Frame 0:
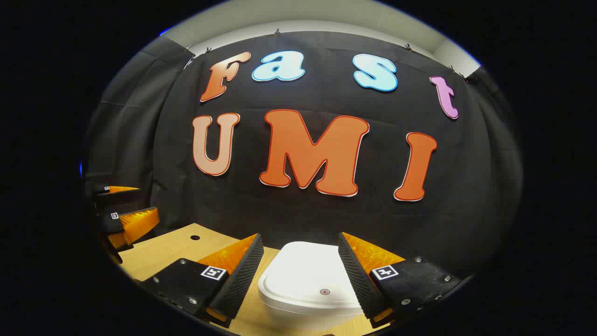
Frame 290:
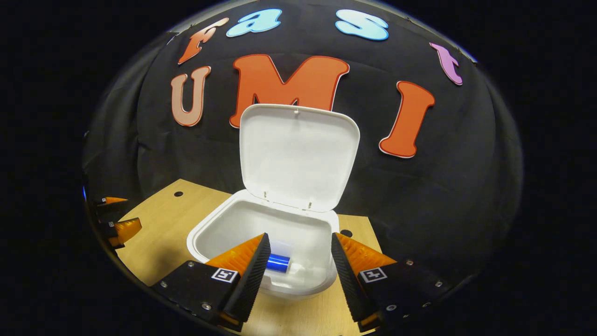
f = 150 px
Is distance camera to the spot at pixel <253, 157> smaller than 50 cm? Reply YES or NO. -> YES
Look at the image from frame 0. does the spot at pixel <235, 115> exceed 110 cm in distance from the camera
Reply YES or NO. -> NO
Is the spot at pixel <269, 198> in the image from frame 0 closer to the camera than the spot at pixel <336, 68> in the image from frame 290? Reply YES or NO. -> NO
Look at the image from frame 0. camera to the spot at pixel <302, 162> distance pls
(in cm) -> 50.2
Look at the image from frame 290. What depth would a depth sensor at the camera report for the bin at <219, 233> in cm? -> 22.3
